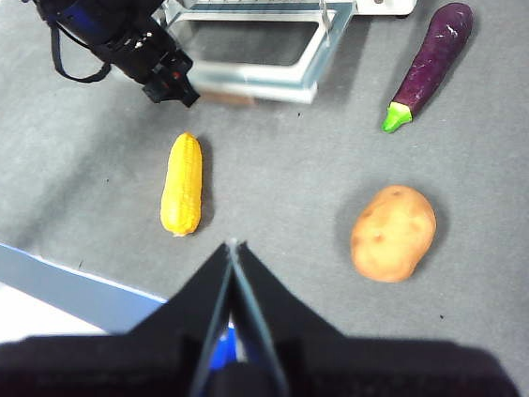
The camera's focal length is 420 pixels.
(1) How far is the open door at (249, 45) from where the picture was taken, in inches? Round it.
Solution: I'd say 24 in.
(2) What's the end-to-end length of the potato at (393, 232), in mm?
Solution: Roughly 90 mm at its longest.
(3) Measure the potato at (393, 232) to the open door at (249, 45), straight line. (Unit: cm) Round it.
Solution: Best guess: 36 cm.
